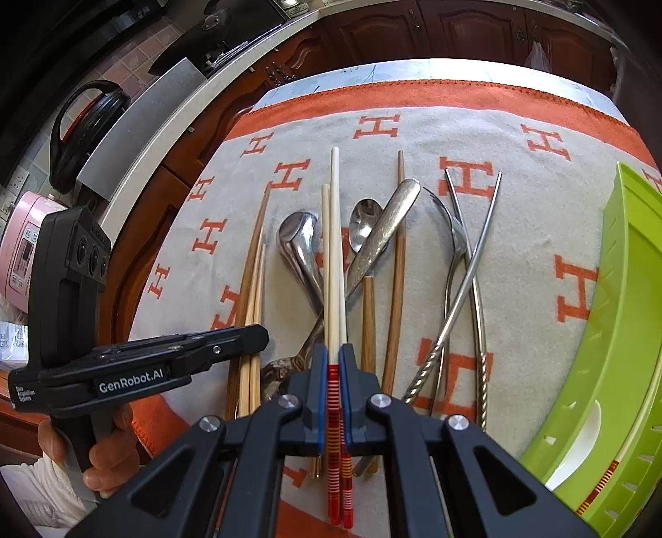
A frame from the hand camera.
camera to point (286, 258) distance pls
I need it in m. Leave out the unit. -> 0.184
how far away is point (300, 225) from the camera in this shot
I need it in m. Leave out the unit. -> 0.181
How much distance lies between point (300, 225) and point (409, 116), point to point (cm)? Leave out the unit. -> 17.0
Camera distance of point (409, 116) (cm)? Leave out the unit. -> 21.1
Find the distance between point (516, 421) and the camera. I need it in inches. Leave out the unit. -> 3.9
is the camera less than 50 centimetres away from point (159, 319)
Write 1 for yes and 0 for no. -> 1
